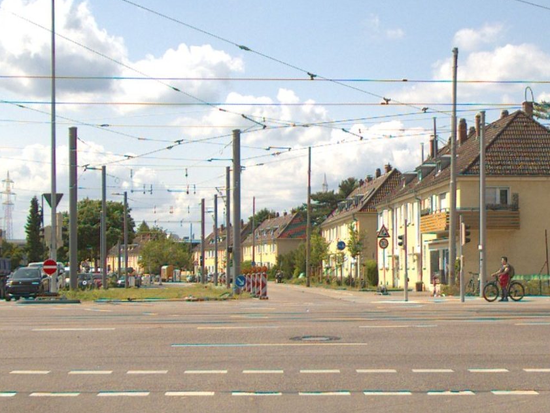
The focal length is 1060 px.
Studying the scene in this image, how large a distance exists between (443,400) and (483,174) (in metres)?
39.6

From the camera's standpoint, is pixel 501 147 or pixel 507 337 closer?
pixel 507 337

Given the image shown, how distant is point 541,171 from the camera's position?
194 ft

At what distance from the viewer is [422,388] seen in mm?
11427

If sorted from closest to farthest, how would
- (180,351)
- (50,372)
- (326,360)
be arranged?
(50,372) → (326,360) → (180,351)

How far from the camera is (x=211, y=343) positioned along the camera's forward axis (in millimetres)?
16307

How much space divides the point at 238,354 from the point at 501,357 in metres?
3.67

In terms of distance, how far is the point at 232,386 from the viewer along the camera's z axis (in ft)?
38.2

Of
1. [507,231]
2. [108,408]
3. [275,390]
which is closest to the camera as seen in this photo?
[108,408]

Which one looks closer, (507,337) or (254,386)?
(254,386)

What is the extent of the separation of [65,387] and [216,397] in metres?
1.94

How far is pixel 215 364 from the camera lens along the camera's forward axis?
539 inches

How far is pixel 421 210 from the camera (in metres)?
69.1

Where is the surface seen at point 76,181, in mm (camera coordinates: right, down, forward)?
(-10442, -1217, 56847)

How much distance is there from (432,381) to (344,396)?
1.51 meters

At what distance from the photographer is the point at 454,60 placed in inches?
2135

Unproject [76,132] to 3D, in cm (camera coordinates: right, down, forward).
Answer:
(-1049, -371, 5705)

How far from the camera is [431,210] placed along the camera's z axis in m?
66.6

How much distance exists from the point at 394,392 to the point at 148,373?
329 cm

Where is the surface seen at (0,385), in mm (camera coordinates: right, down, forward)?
(-3000, 1871, 11785)

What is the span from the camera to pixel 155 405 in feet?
34.2

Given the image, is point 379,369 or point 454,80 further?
point 454,80

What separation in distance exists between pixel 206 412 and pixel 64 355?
545 centimetres
